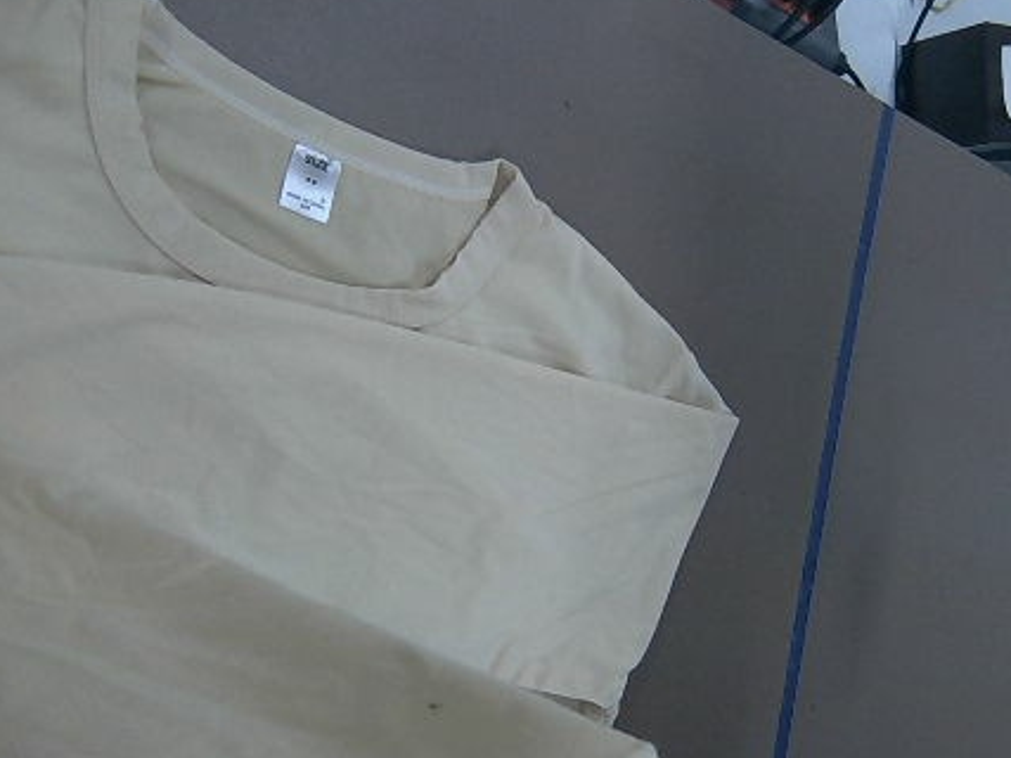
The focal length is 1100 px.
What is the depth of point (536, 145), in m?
0.491
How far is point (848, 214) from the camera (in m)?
0.618
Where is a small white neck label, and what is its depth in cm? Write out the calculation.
Location: (311, 178)
Opposite edges: (301, 213), (321, 152)
Apparent size = sqrt((321 - 301)**2 + (213 - 152)**2) = 64 px
Real size ~ 2.5 cm
Depth = focal length * real size / apparent size = 1100 * 2.5 / 64 = 43.0 cm
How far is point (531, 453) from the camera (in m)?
0.494
